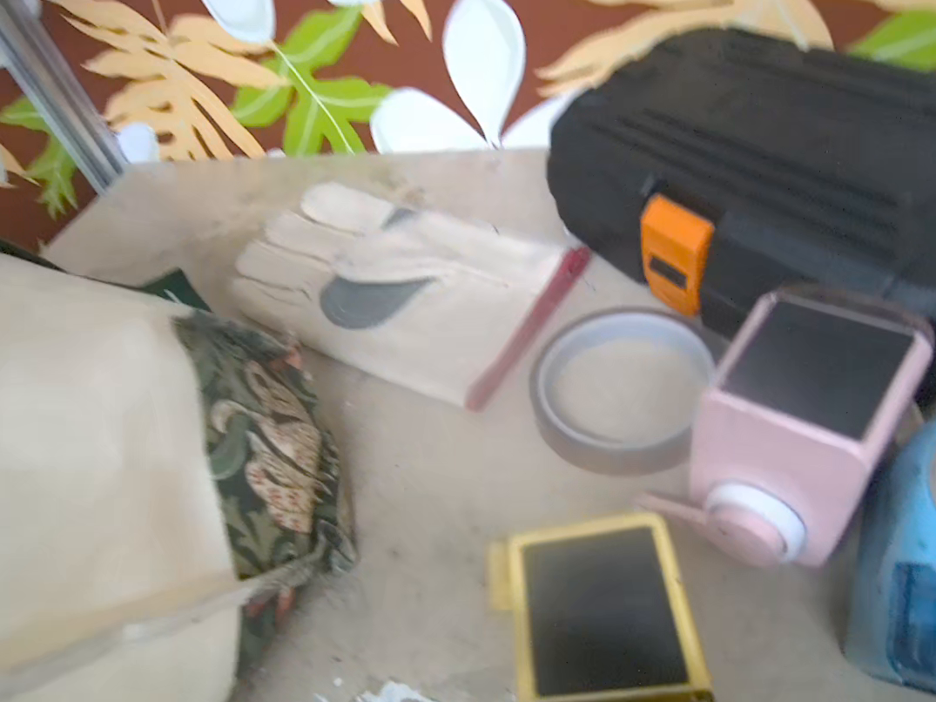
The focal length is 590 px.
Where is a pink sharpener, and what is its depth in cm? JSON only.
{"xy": [808, 394], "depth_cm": 18.6}
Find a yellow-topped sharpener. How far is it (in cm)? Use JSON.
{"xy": [611, 665], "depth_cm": 15.1}
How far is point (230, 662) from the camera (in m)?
0.213
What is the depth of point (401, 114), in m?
0.504
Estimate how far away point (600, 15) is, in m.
0.392
